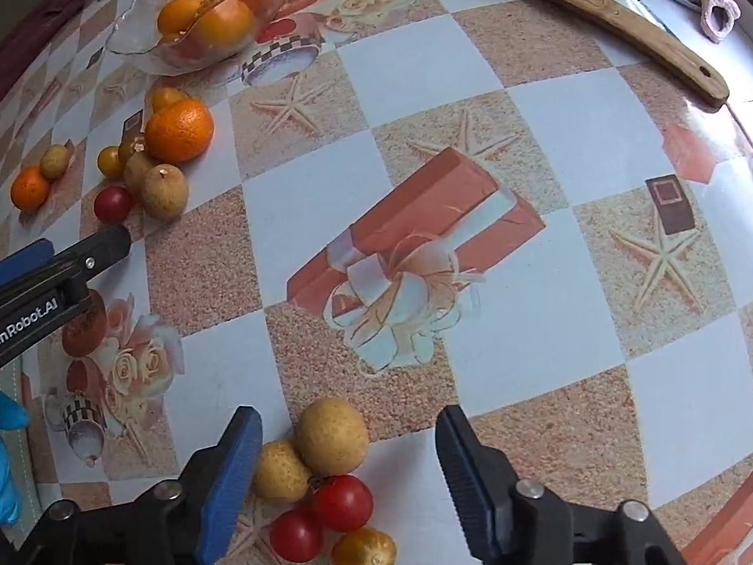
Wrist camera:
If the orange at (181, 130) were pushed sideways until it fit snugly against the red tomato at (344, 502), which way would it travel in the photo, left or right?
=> right
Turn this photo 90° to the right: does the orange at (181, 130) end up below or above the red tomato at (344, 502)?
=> above
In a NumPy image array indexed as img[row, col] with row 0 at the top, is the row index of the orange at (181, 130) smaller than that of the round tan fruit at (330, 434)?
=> yes
